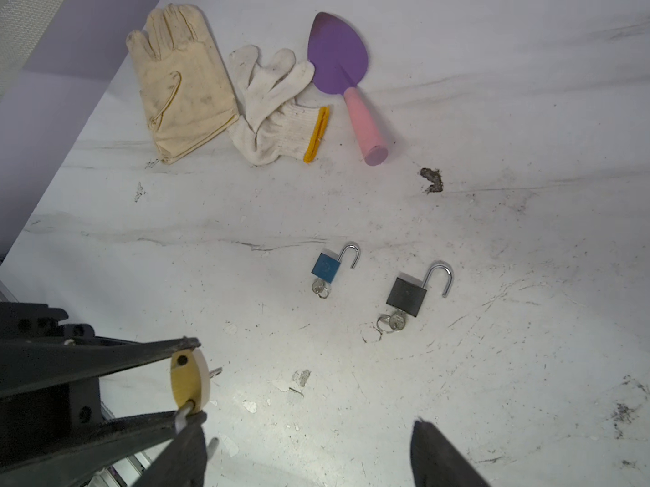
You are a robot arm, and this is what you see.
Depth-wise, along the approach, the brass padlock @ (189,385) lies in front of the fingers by 32 millimetres.
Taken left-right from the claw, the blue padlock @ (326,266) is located 29 millimetres to the right.
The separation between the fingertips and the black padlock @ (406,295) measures 240 millimetres.
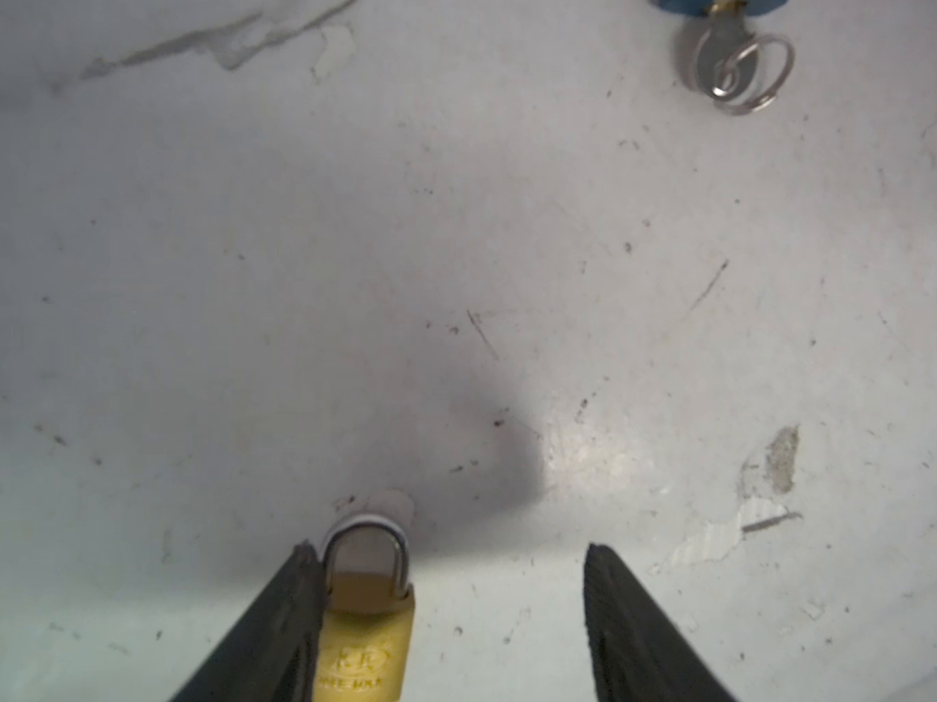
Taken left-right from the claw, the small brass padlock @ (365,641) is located 19 millimetres to the left.
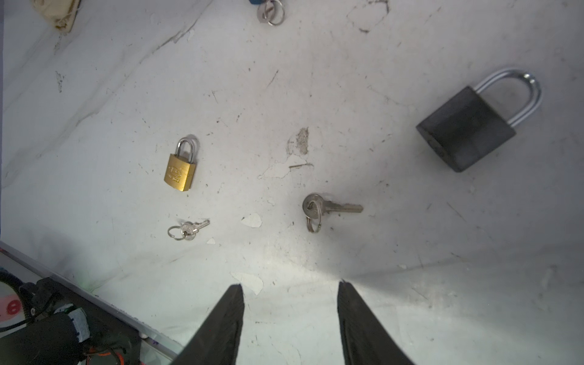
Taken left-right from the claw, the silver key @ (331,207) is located 31 millimetres to the right.
